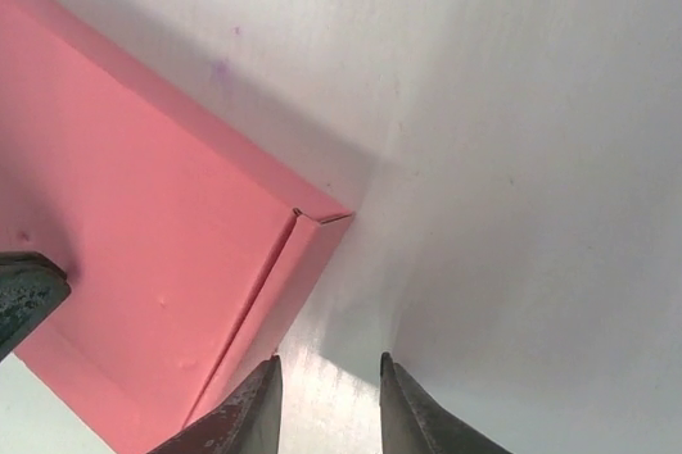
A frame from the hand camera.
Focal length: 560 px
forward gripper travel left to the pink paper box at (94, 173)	1.6 inches
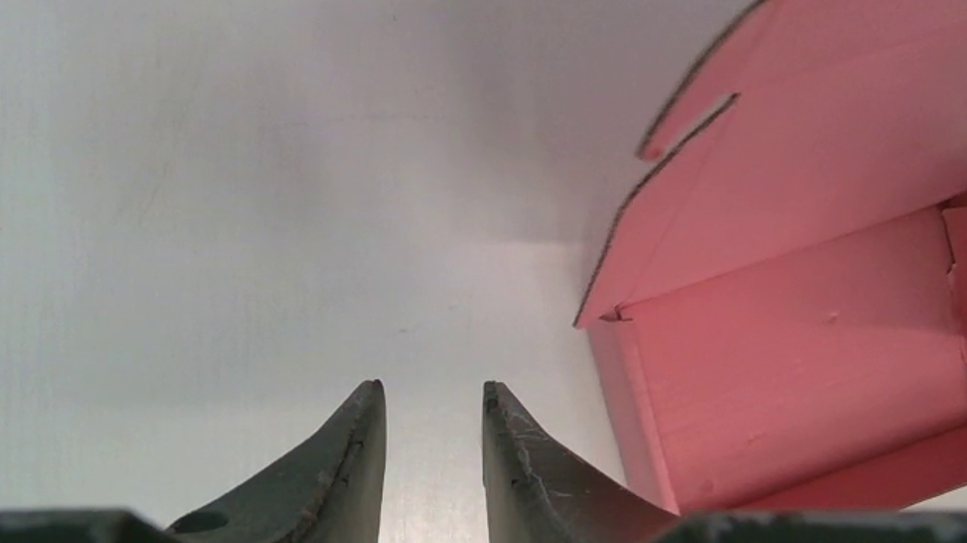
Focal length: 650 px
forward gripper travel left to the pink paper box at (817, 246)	2.5 inches
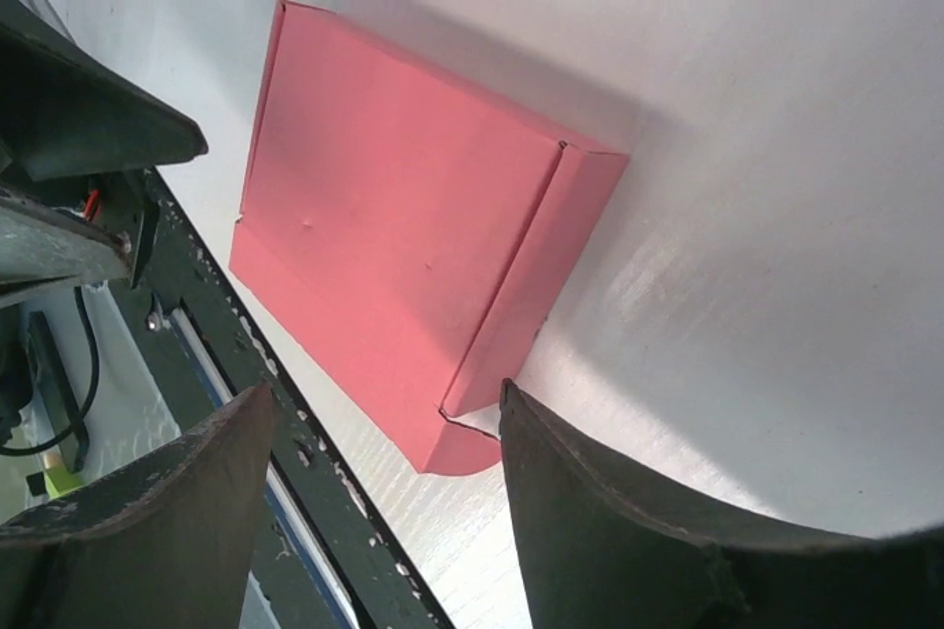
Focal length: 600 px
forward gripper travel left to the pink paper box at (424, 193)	2.0 inches
